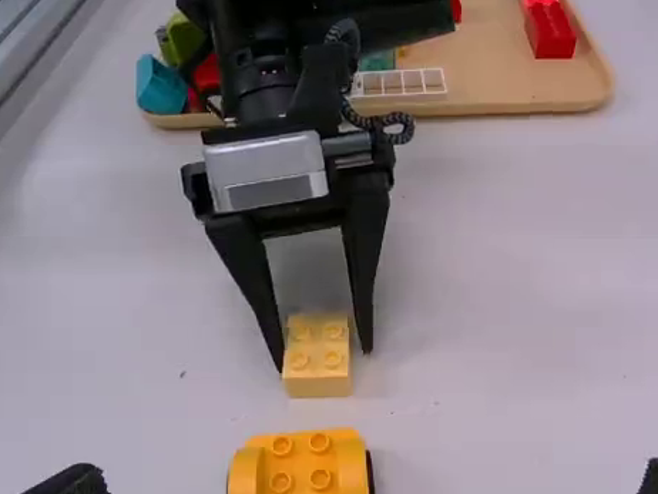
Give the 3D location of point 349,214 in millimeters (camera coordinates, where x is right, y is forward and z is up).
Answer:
(10, 261, 15)

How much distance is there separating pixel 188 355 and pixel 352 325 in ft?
0.29

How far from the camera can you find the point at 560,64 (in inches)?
18.61

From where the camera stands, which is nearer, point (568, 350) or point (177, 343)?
point (568, 350)

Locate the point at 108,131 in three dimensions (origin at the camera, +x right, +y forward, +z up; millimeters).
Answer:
(-174, 465, 91)

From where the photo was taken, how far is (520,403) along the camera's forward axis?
0.853 ft

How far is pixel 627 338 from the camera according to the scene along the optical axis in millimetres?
279

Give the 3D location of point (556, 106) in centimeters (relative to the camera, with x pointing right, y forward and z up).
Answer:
(17.3, 42.1, 10.7)

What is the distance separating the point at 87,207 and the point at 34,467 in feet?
0.62

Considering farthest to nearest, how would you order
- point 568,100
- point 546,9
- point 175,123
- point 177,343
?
point 546,9, point 175,123, point 568,100, point 177,343

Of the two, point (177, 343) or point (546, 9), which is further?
point (546, 9)

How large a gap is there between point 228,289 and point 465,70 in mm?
288

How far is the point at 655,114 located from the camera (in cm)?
41.7

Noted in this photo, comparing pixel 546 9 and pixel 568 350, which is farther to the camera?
pixel 546 9

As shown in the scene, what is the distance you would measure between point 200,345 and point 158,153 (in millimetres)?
190

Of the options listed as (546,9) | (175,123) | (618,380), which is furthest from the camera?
(546,9)

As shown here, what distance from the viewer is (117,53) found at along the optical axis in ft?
1.85

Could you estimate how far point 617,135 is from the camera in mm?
402

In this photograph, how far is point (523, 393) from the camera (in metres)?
0.26

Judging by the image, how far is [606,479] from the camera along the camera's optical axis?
229 mm

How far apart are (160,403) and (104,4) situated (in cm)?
52.8

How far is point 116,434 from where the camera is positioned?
0.27m

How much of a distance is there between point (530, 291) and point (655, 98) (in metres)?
0.24
